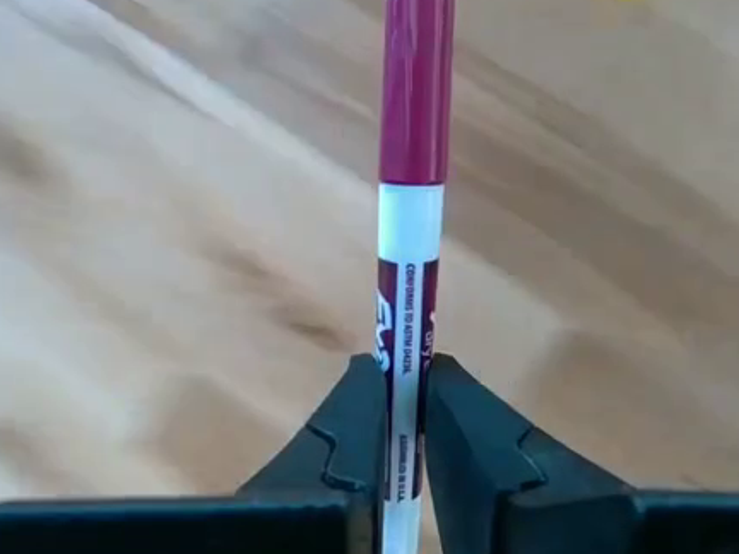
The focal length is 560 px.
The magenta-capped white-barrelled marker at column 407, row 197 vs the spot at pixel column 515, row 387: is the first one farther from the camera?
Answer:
No.
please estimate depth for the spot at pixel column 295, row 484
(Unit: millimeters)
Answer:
59 mm.
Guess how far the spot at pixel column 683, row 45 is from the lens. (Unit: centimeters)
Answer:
16.0 cm.
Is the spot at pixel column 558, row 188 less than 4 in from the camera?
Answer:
No.
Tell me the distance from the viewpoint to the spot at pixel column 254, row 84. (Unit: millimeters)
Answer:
181 mm.
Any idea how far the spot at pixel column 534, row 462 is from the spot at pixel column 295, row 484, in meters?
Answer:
0.028 m.
